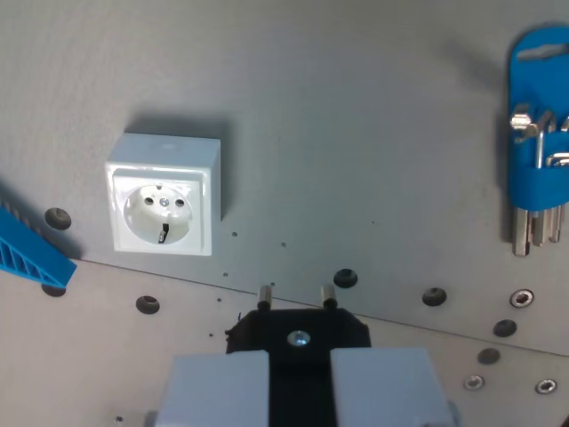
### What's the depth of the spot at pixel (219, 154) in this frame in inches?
13.6 inches

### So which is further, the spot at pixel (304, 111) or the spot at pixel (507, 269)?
The spot at pixel (507, 269)

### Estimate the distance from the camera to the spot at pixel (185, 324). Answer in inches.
16.5 inches

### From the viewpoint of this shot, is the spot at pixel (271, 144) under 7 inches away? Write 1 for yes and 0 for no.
0

